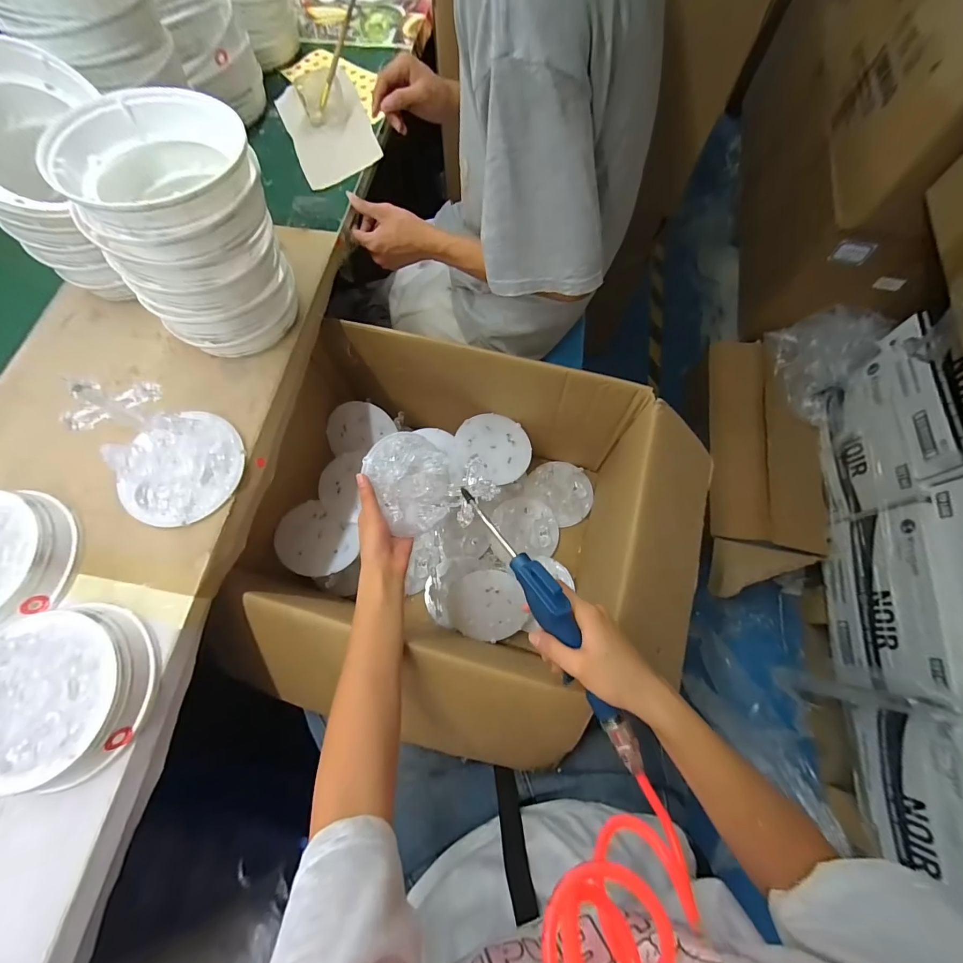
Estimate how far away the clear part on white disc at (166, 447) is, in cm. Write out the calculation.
Opposite edges: (67, 426), (234, 427)
True span ≈ 16.1 cm
Apparent span = √((234 - 67)² + (427 - 426)²) = 167 px
Focal length ≈ 410 px
Depth = focal length × true span / apparent span = 410 × 16.1 / 167 = 39.5 cm
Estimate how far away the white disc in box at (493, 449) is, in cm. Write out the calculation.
Opposite edges: (471, 417), (521, 477)
True span ≈ 13.4 cm
Apparent span = √((521 - 471)² + (477 - 417)²) = 78 px
Depth = focal length × true span / apparent span = 410 × 13.4 / 78 = 70.4 cm
